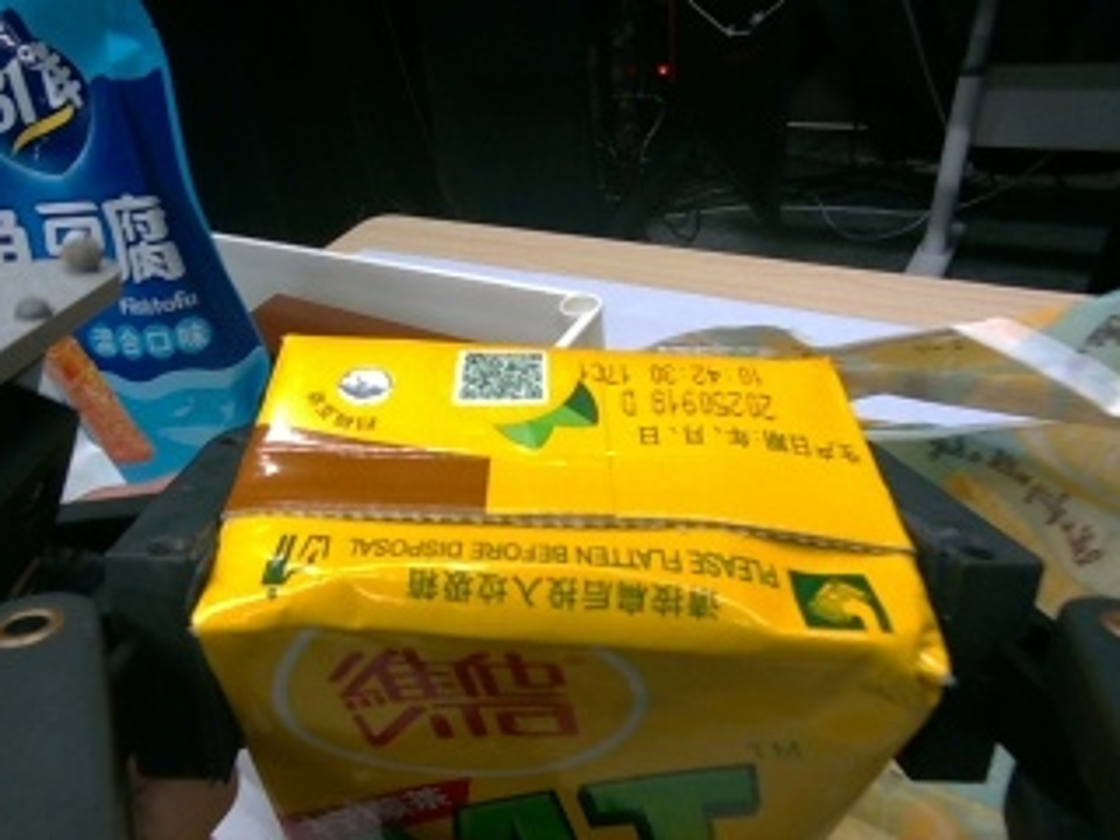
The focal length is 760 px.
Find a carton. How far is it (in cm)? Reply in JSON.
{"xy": [551, 509], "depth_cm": 7.0}
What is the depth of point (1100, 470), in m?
0.183
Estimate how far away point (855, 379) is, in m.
0.200
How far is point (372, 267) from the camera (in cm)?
40.0
